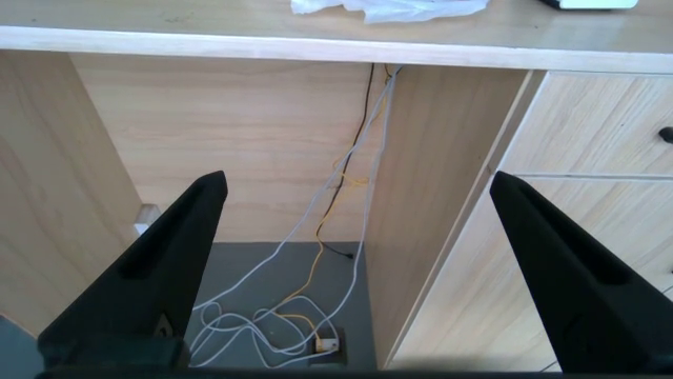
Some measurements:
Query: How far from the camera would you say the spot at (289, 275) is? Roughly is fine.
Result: Around 47 in
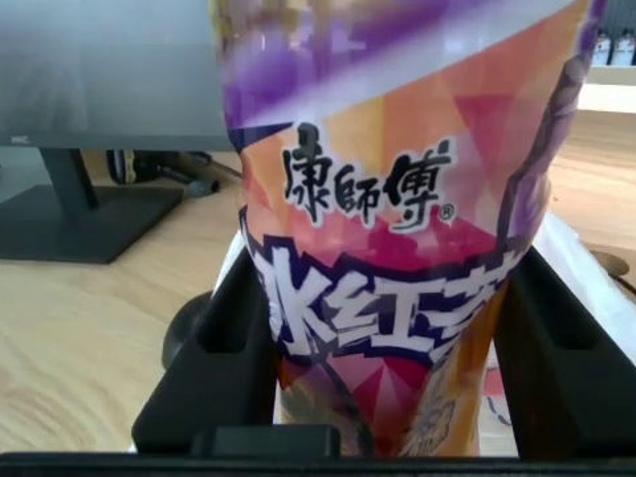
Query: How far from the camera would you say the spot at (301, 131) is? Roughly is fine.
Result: Around 2 in
